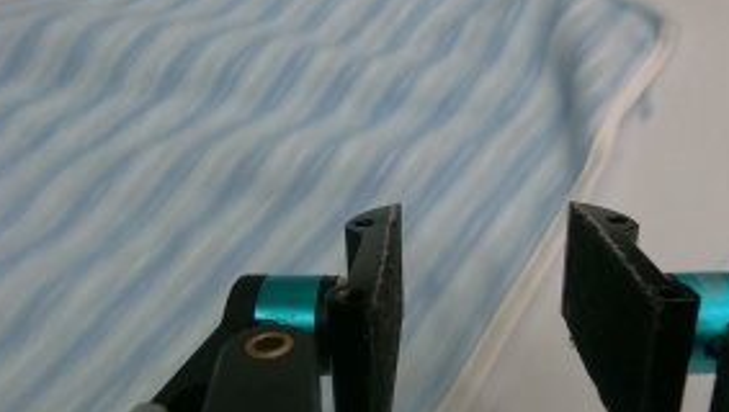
In this image, the depth of the point at (392, 101) is roughly 21cm.
From the viewpoint of this photo, the point at (150, 132) is 21cm away.
Along the camera's viewing axis, the point at (145, 140) is 21cm out.
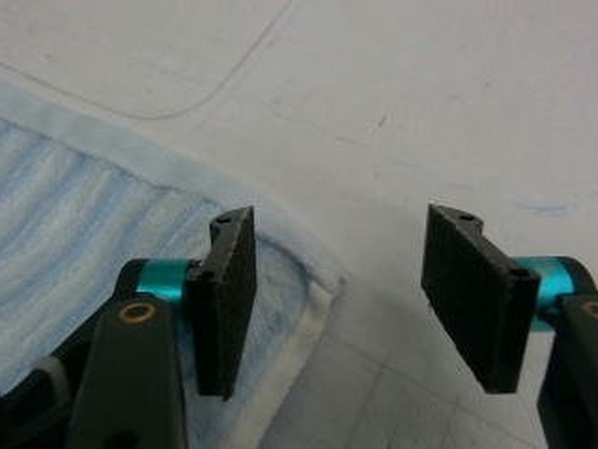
In this image, the depth of the point at (298, 360) is roughly 11cm.
From the viewpoint of this photo, the point at (221, 68) is 16cm away.
Along the camera's viewing axis, the point at (71, 283) is 12cm out.
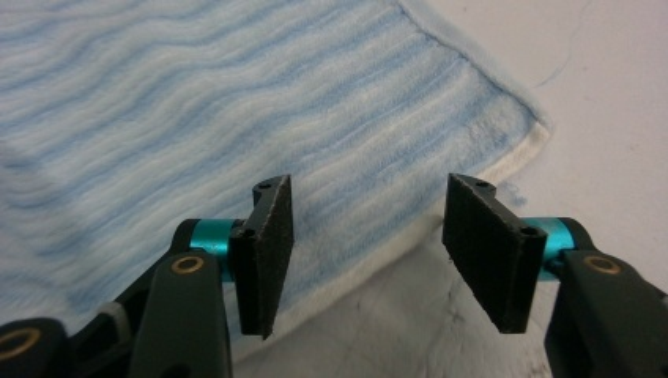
In this image, the depth of the point at (106, 207) is roughly 11cm.
From the viewpoint of this photo, the point at (178, 63) is 14cm away.
Along the camera's viewing axis, the point at (411, 189) is 11cm out.
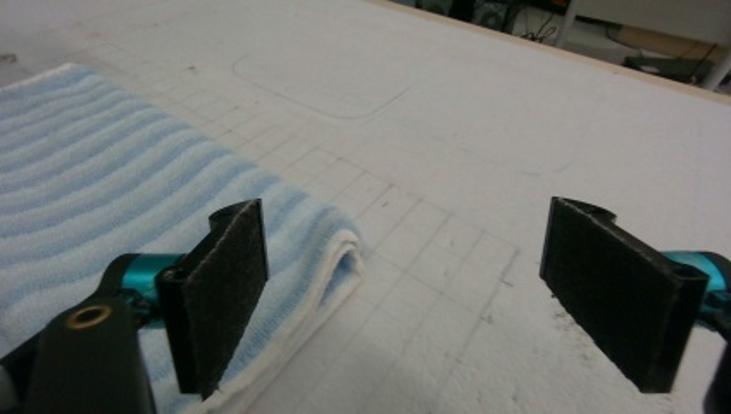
In this image, the depth of the point at (400, 237) is roughly 19cm.
From the viewpoint of this photo, the point at (614, 57) is 195cm away.
Along the camera's viewing axis, the point at (659, 112) is 29cm out.
